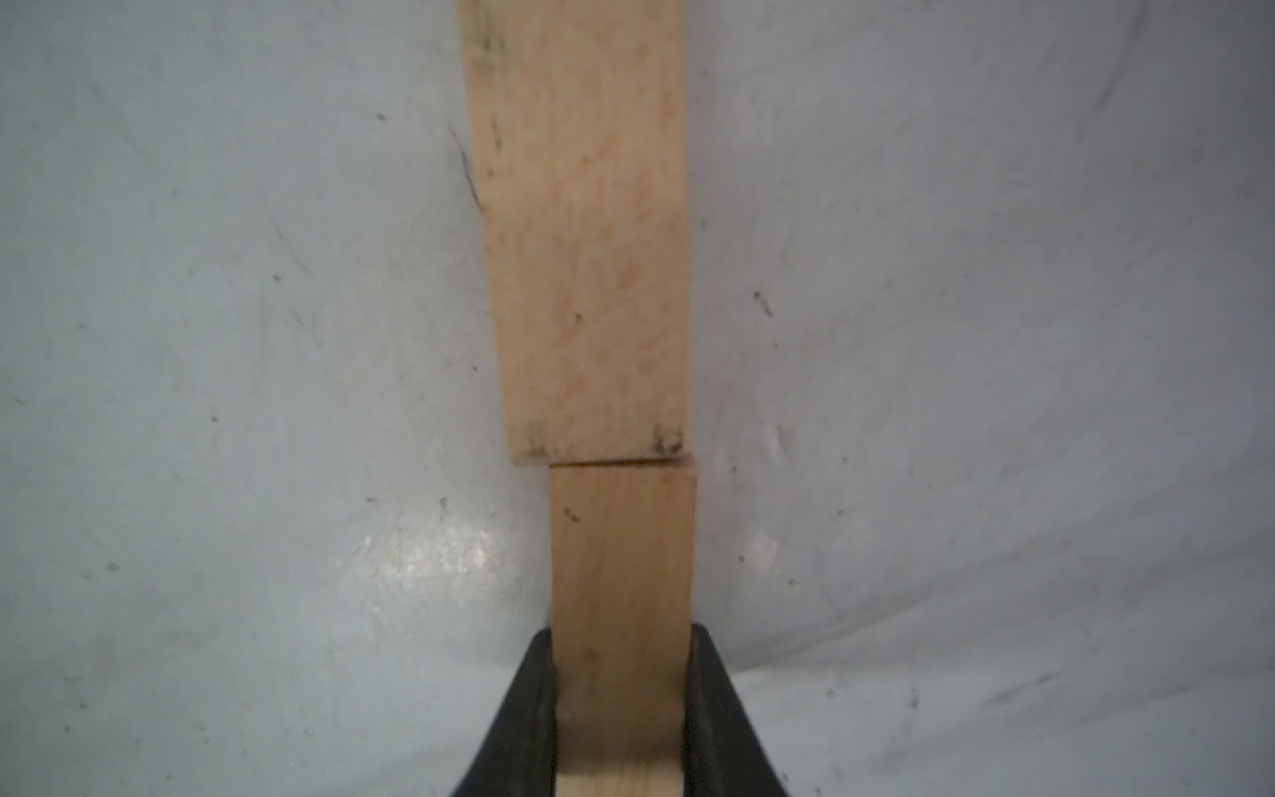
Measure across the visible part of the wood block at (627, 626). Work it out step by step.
Physical span ≈ 2.4 cm
Edges: (552, 626), (690, 626)
Span in the image = 690 - 552 = 138 px
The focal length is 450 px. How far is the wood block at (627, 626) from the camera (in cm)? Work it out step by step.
Distance = focal length * physical span / span in the image = 450 * 2.4 / 138 = 7.8 cm
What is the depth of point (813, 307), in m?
0.077
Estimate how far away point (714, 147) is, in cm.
7.1
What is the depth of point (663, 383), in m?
0.067
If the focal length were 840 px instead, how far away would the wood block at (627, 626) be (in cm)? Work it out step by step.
Distance = focal length * physical span / span in the image = 840 * 2.4 / 138 = 14.6 cm
